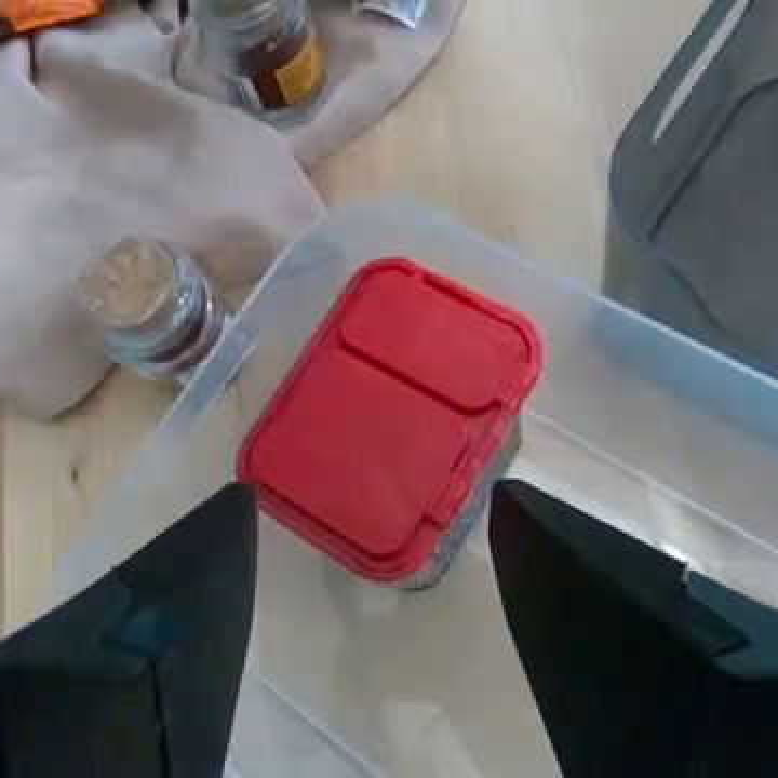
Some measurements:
<question>Forward distance along the gripper's pointing direction, fingertips to the red-capped jar at column 381, row 444? A rough figure will do.</question>
<answer>around 4 centimeters</answer>
